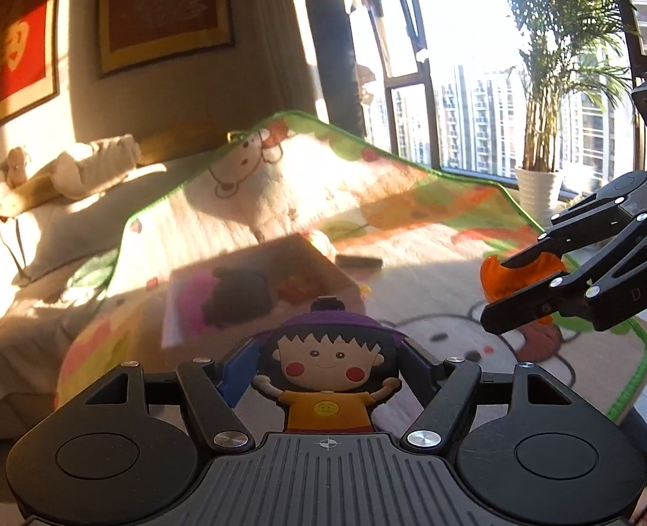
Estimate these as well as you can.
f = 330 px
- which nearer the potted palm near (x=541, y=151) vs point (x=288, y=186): point (x=288, y=186)
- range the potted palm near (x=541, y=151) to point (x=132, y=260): 2.11 metres
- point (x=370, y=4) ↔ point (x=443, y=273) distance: 3.70 metres
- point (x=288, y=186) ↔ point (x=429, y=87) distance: 2.58 metres
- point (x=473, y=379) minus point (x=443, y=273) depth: -0.37 metres
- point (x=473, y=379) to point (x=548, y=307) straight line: 0.08 metres
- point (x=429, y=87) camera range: 2.64 metres
